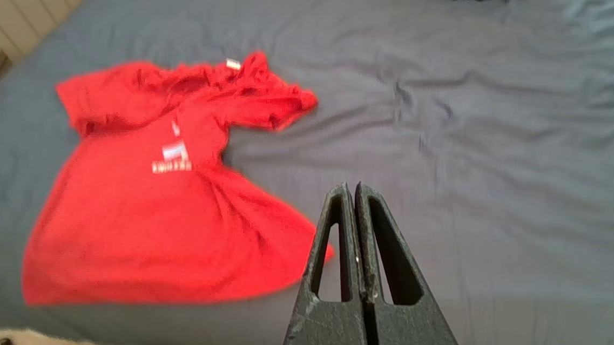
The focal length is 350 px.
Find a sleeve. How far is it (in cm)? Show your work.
Pixel: (108, 104)
Endpoints: (66, 111), (147, 91)
Size in the image = sqrt((147 - 66)^2 + (111 - 91)^2) = 83 px
Actual size ≈ 14.5 cm
Distance = focal length * actual size / size in the image = 350 * 14.5 / 83 = 61.1 cm
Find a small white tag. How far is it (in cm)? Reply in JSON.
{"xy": [233, 63], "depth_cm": 69.1}
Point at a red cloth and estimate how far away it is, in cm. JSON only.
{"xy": [159, 230], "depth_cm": 50.4}
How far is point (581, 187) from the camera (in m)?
0.540
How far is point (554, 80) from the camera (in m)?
0.682
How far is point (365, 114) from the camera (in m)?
0.641
